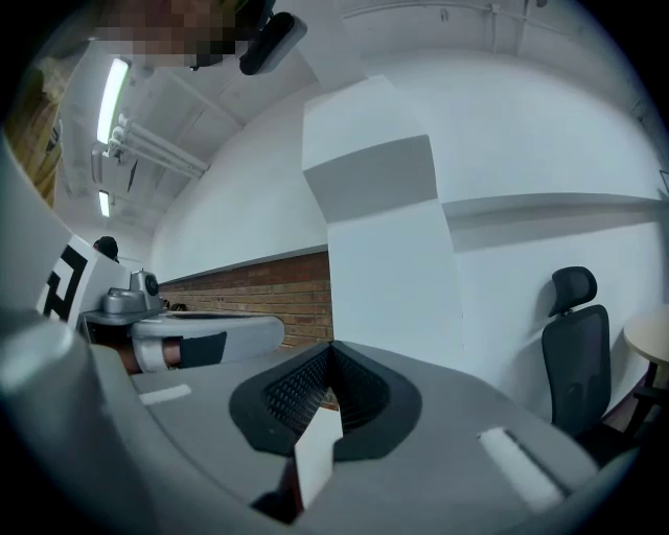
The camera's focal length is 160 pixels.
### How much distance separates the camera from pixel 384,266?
~18.6 in

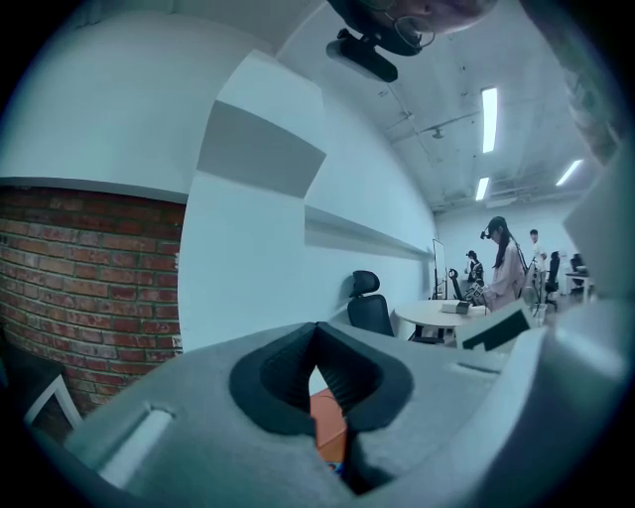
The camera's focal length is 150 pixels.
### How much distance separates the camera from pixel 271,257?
~19.0 in

